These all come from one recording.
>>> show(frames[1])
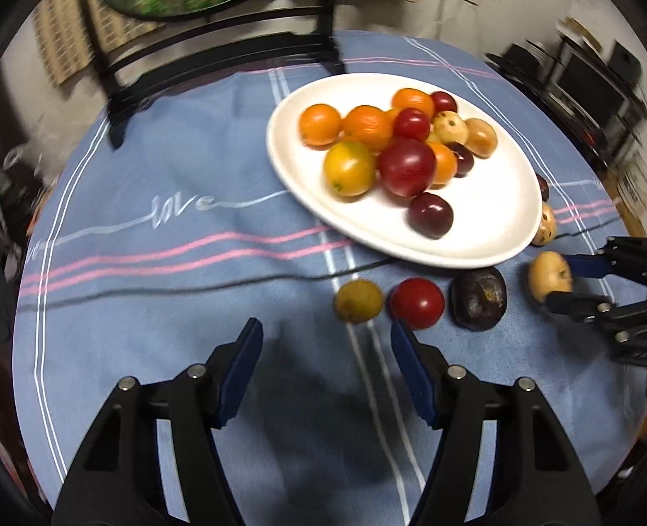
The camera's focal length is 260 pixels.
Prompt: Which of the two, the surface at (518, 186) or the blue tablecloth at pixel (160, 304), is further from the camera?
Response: surface at (518, 186)

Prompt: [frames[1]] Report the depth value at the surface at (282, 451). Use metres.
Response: 0.115

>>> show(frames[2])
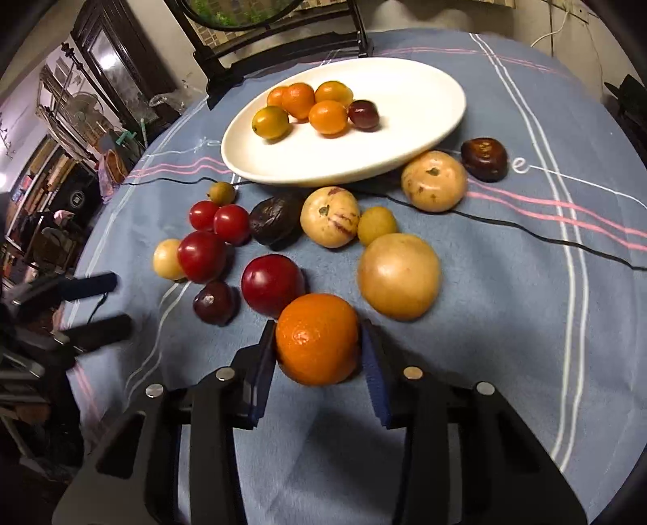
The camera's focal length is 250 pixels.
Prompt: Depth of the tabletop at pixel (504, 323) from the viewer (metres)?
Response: 0.108

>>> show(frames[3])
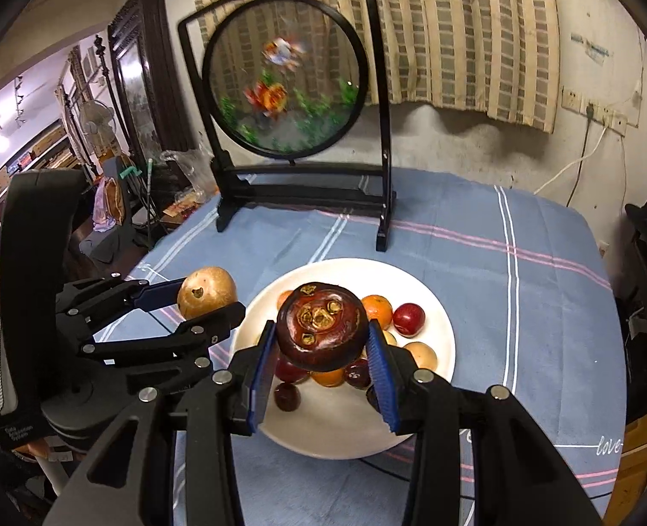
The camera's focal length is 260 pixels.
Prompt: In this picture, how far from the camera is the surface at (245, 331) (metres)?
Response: 0.312

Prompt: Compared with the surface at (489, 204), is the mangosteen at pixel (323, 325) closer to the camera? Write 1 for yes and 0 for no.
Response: 1

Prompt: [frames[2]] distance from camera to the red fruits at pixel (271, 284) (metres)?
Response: 0.138

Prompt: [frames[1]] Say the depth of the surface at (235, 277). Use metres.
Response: 0.159

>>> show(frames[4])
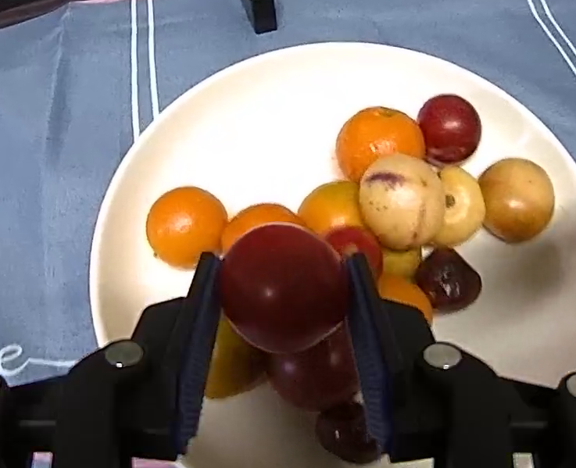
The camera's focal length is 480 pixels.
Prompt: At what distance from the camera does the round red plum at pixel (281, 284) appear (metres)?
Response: 0.107

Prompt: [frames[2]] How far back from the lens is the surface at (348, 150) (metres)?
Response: 0.202

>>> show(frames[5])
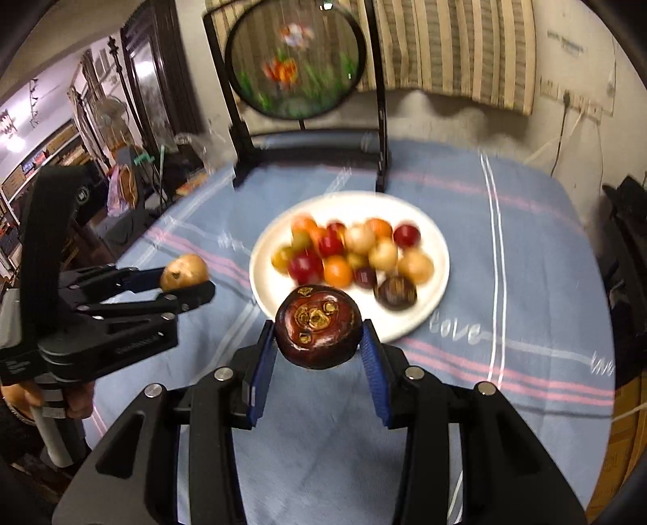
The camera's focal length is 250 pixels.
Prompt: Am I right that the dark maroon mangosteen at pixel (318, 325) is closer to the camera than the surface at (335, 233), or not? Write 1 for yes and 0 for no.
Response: 1

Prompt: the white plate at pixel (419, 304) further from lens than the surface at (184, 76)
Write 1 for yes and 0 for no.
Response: 0

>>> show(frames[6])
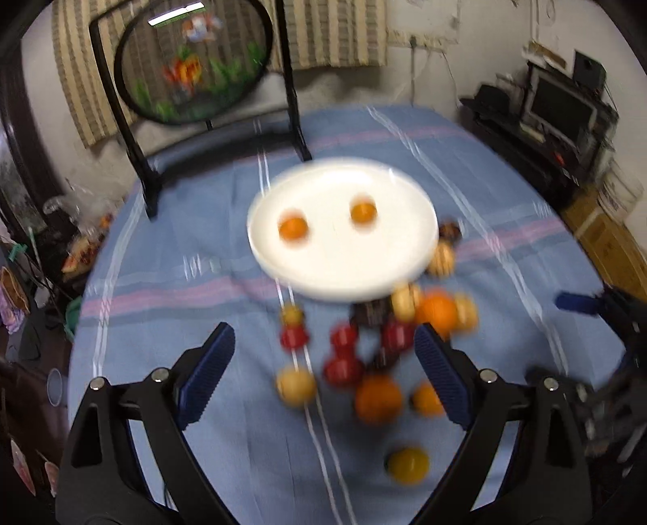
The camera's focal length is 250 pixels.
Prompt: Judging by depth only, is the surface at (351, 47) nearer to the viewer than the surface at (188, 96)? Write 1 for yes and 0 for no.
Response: 0

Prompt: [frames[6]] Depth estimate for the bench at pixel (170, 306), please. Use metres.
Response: 0.284

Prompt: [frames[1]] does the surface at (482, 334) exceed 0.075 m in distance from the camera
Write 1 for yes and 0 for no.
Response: 1

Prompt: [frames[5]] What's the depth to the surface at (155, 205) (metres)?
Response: 1.800

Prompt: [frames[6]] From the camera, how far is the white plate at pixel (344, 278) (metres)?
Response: 0.294

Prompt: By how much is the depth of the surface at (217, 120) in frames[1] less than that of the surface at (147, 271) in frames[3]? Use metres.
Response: 0.220

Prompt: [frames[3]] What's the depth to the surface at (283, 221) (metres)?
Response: 0.506

